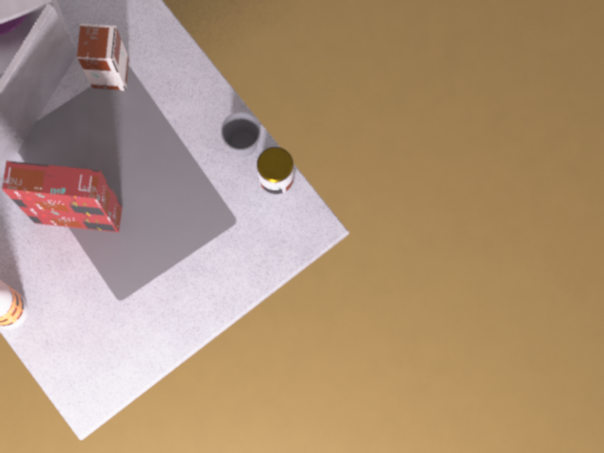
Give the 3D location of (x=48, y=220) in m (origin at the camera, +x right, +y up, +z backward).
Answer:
(-0.510, 0.012, -2.756)

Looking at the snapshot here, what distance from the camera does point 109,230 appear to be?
2.795m

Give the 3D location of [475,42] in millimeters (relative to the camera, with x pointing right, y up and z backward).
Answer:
(460, 488, -3638)

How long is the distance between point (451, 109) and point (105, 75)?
1.148 meters

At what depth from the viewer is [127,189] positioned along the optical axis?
2.822 m

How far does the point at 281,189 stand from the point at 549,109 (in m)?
1.100

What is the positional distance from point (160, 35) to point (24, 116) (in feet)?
1.126

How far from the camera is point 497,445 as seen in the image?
11.224ft

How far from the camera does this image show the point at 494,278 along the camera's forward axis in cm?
350.8

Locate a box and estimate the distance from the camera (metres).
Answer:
[62,195], 2.508 metres

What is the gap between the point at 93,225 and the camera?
9.031 feet

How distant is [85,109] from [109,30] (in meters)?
0.238

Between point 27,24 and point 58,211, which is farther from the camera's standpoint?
point 27,24

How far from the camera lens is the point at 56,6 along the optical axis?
108.13 inches

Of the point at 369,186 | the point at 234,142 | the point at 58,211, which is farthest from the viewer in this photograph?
the point at 369,186

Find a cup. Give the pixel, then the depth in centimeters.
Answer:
(241, 133), 284.1 centimeters

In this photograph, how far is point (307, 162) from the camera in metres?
3.574

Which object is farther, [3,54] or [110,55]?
[3,54]

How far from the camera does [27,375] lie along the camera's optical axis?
11.369ft
